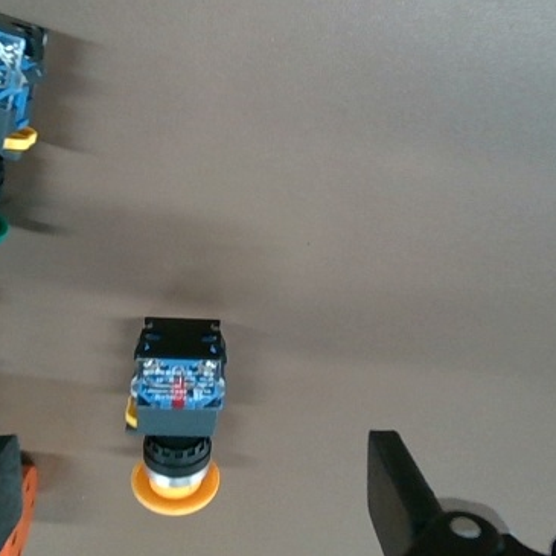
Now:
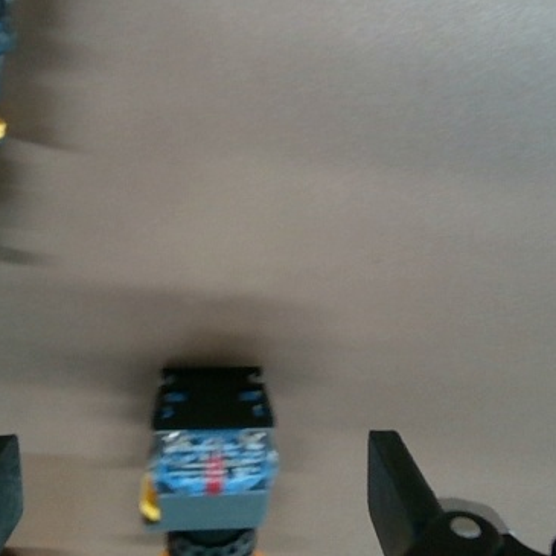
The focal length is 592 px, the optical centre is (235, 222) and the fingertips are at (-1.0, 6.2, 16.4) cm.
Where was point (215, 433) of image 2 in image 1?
[180, 362]
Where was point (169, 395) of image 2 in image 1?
[149, 335]
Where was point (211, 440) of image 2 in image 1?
[177, 367]
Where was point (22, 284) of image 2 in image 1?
[43, 248]
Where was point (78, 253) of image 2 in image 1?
[85, 227]
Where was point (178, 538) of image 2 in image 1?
[151, 442]
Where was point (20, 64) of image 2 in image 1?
[49, 90]
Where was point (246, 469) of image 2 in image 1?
[201, 391]
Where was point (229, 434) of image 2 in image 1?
[190, 363]
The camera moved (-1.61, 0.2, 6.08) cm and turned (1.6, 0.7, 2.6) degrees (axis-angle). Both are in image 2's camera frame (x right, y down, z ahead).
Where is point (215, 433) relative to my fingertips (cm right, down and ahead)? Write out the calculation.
Match in image 1: (180, 362)
Lens distortion: small
Without the rotation = (180, 362) rotated by (-1.6, -0.7, -2.6) degrees = (179, 382)
Parallax in y = 382 − 433 = -51 px
Pixels from centre = 382 − 222 = 160 px
Depth = (focal length × move down − pixels from centre × move ahead) / parallax = (592 × 0.2 − 160 × 6.08) / (-51) = (118.4 − 972.8) / (-51) = -854.4 / (-51) = 16.8 cm
Right of the camera = (x − centre x) × depth / focal length = (215 − 235) × 16.8 / 592 = -0.6 cm
Down from the camera = (y − centre y) × depth / focal length = (433 − 222) × 16.8 / 592 = 6.0 cm
From the fingertips = (right, down, depth) − fingertips = (-0.6, 6.0, 16.8) − (-1.0, 6.2, 16.4) = (0.4, -0.2, 0.4) cm
If I closed now, would that point be between the fingertips? yes
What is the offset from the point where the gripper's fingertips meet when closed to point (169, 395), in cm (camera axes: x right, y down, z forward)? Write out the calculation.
Match in image 1: (149, 335)
Lens distortion: small
Without the rotation = (149, 335) rotated by (-1.6, -0.7, -2.6) degrees = (147, 356)
Parallax in y = 356 − 395 = -39 px
Pixels from centre = 356 − 222 = 134 px
Depth = (focal length × move down − pixels from centre × move ahead) / parallax = (592 × 0.2 − 134 × 6.08) / (-39) = (118.4 − 814.72) / (-39) = -696.32 / (-39) = 17.9 cm
Right of the camera = (x − centre x) × depth / focal length = (169 − 235) × 17.9 / 592 = -2.0 cm
Down from the camera = (y − centre y) × depth / focal length = (395 − 222) × 17.9 / 592 = 5.2 cm
From the fingertips = (right, down, depth) − fingertips = (-2.0, 5.2, 17.9) − (-1.0, 6.2, 16.4) = (-1.0, -1.0, 1.5) cm
If I closed now, would that point be between the fingertips? no
